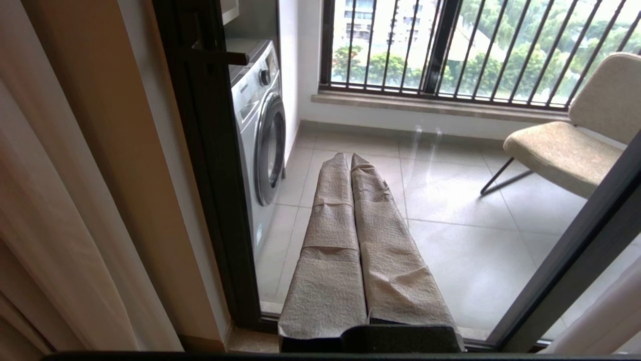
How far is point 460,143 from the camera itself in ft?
7.21

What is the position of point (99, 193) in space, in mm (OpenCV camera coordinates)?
(-433, 7, 629)

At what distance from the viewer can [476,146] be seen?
2.18 m

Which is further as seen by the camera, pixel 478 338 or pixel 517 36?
pixel 517 36

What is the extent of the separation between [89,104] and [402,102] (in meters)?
1.90

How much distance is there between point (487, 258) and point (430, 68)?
49.17 inches

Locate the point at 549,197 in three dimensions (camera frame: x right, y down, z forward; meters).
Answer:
(1.294, 0.043, 1.868)

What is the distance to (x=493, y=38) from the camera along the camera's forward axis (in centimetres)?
195.6

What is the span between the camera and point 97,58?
53.1 centimetres

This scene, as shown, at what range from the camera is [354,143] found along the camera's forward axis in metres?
2.15

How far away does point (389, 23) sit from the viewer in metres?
1.96

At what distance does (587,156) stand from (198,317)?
1838mm

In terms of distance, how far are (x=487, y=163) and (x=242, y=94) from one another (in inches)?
65.26

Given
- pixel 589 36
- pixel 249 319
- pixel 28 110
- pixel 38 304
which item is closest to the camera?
pixel 28 110

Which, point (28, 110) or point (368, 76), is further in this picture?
point (368, 76)

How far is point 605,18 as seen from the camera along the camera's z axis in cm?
184.1

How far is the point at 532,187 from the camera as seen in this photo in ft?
6.31

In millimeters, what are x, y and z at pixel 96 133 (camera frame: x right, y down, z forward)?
(-433, -109, 619)

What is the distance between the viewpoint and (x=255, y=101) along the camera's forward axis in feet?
3.65

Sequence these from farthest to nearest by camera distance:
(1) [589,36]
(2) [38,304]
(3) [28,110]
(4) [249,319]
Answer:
(1) [589,36], (4) [249,319], (2) [38,304], (3) [28,110]

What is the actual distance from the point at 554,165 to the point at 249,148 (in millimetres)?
1371

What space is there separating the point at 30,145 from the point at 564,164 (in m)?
1.86

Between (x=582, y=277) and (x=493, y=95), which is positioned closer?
(x=582, y=277)
